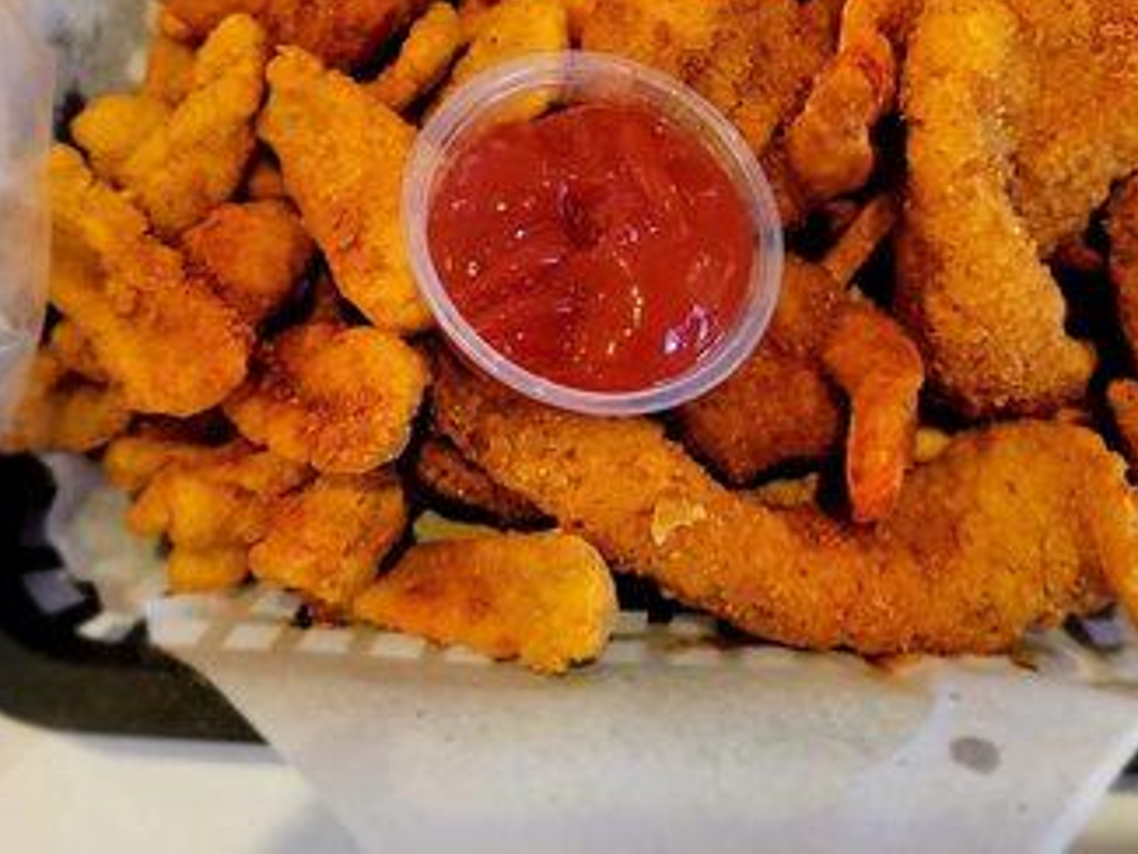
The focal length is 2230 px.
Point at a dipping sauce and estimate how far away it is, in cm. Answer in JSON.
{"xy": [593, 246], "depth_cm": 35.9}
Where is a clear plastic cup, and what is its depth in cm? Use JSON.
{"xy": [561, 92], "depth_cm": 37.6}
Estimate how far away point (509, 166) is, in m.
0.365
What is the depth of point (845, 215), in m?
0.390
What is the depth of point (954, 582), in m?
0.351
